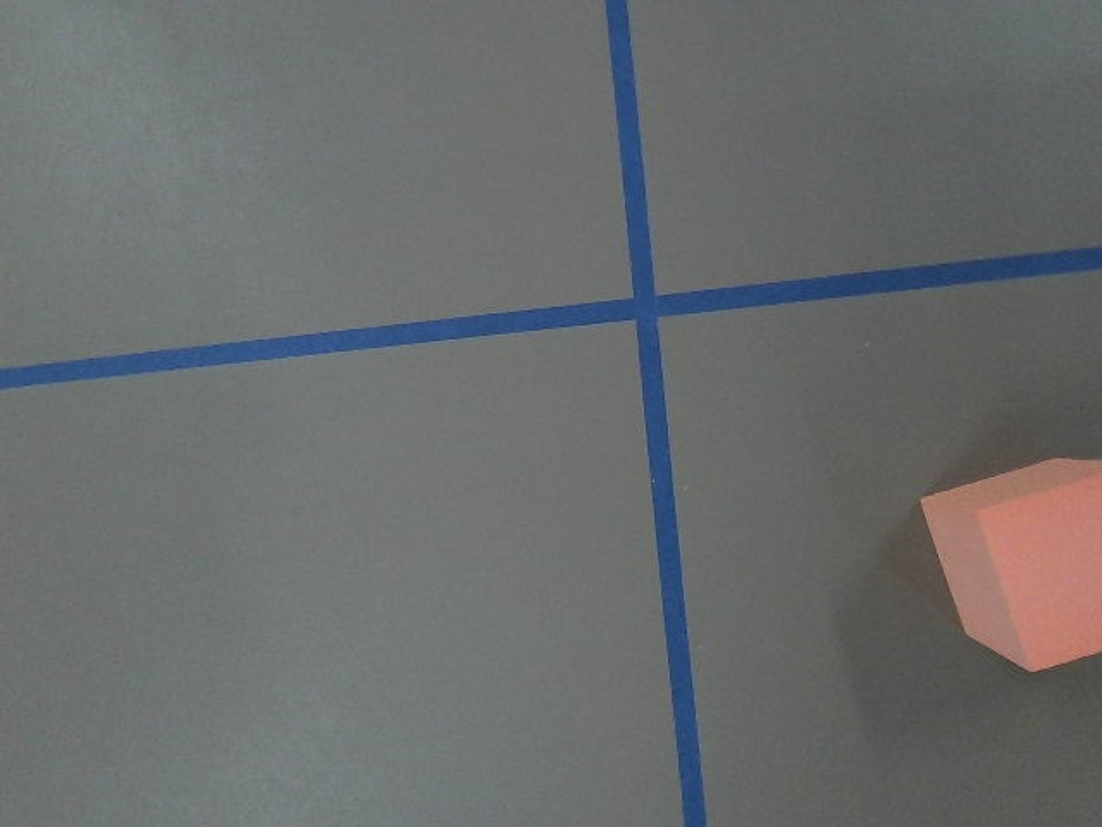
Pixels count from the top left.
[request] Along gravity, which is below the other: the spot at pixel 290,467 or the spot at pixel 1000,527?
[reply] The spot at pixel 290,467.
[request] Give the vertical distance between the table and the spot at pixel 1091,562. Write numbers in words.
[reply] Seven centimetres.
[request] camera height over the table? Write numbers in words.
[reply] Thirty-six centimetres.
